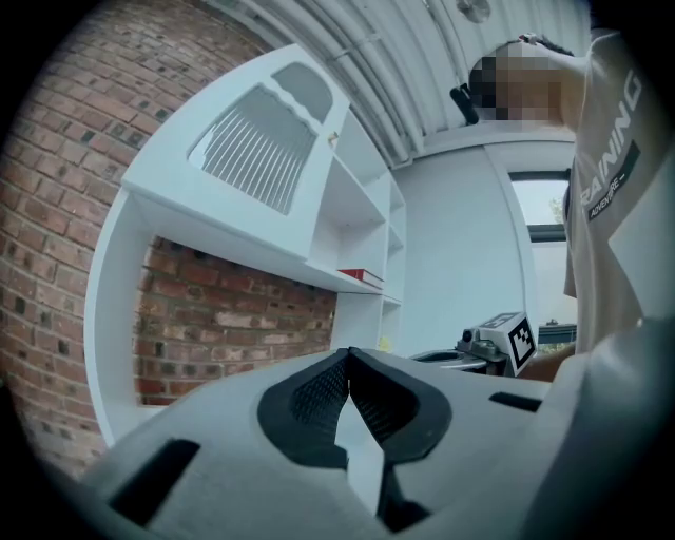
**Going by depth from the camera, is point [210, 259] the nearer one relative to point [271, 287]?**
yes

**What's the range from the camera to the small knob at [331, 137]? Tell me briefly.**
I'd estimate 13.7 inches.

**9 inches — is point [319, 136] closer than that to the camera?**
no

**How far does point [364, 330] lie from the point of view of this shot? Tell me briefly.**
Somewhere near 24.1 inches.

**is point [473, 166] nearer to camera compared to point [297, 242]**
no

